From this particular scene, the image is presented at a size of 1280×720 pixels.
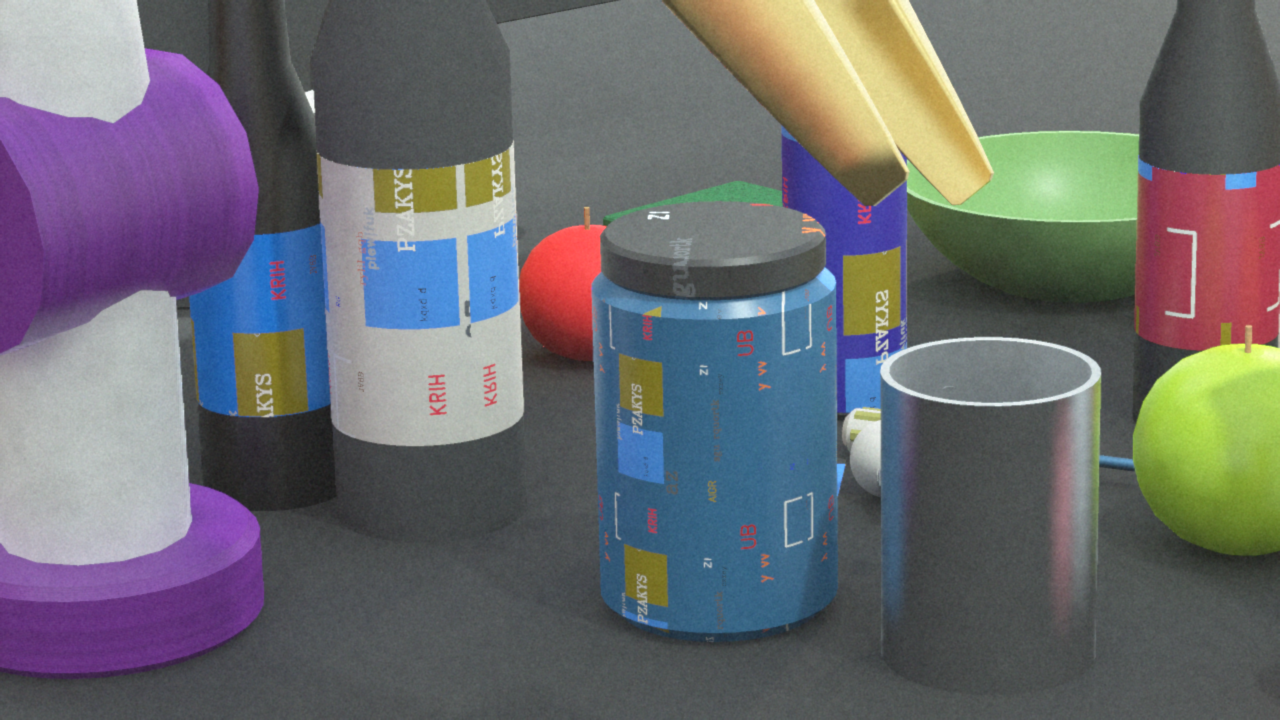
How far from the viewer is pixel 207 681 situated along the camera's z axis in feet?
3.78

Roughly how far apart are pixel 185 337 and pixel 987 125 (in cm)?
55.8

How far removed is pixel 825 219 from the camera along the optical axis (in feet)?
4.50

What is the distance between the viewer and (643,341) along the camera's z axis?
44.96 inches

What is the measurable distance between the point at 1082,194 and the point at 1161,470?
0.45 m

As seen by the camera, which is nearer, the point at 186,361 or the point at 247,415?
the point at 247,415

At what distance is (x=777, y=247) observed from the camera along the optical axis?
114.2cm

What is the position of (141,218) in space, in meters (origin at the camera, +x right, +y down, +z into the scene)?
(-0.172, -0.049, 1.128)

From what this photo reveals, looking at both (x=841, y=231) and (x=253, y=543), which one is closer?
(x=253, y=543)

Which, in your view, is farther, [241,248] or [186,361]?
[186,361]

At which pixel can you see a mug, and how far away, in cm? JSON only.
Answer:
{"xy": [989, 514], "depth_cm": 110.4}

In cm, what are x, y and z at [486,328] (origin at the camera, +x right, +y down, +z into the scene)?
(-5.9, -1.2, 126.0)

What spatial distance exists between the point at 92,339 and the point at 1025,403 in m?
0.32

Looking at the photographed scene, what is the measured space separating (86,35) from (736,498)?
0.28m

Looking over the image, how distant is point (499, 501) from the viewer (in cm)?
128.5

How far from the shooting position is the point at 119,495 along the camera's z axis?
1.16 meters

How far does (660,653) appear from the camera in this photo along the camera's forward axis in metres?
1.17

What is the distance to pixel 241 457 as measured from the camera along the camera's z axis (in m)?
1.31
